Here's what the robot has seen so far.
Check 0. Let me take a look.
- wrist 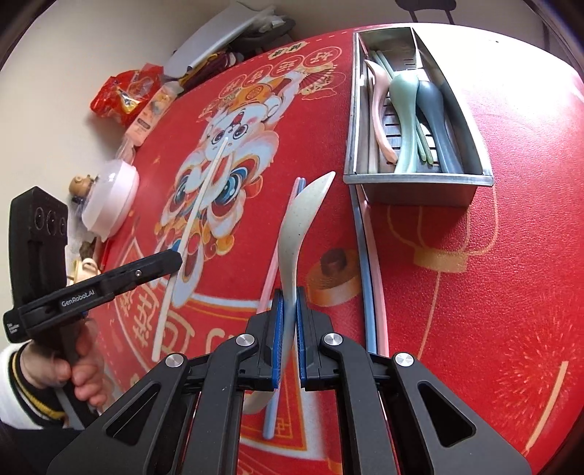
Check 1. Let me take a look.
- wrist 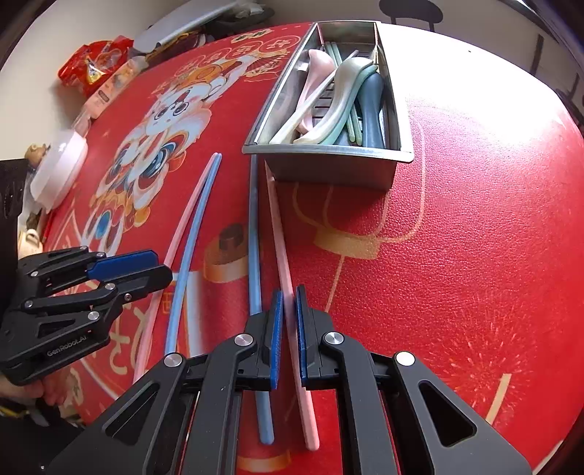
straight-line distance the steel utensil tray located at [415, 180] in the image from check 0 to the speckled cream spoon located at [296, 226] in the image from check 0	75 millimeters
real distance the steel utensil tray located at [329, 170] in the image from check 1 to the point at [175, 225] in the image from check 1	131 millimeters
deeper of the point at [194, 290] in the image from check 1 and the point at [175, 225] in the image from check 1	The point at [175, 225] in the image from check 1
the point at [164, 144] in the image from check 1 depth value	228 millimeters
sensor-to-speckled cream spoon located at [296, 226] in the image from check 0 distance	107 millimeters
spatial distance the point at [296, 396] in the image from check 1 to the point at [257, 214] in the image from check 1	120 millimeters
